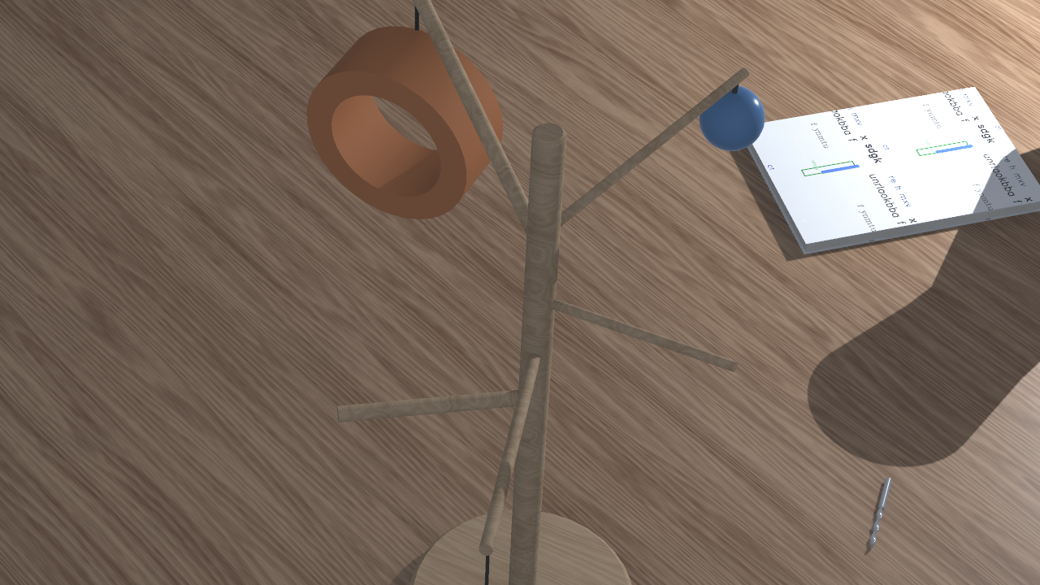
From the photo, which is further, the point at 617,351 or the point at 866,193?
the point at 866,193

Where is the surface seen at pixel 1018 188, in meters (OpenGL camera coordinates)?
(0.412, 0.086, -1.746)

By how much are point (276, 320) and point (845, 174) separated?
1.599 feet

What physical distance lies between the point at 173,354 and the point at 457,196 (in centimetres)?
40.3

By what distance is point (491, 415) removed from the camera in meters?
1.57

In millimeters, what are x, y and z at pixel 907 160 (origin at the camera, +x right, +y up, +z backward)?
(324, 110, -1764)

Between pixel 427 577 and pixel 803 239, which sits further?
pixel 803 239

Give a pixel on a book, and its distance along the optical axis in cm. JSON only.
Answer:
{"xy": [893, 170], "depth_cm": 175.5}

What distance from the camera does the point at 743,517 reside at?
1.51 meters

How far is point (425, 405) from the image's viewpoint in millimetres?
1277

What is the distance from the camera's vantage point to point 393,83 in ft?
4.08

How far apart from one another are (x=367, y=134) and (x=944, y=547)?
20.27 inches

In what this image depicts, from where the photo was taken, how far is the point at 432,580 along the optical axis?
144.7 cm

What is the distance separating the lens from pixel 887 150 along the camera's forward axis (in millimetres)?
1772

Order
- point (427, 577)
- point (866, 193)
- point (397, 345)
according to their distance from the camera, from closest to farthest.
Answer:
point (427, 577)
point (397, 345)
point (866, 193)

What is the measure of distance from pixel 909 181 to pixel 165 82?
0.64m

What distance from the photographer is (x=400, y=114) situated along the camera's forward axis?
1800 millimetres

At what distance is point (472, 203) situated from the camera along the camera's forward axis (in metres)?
1.73
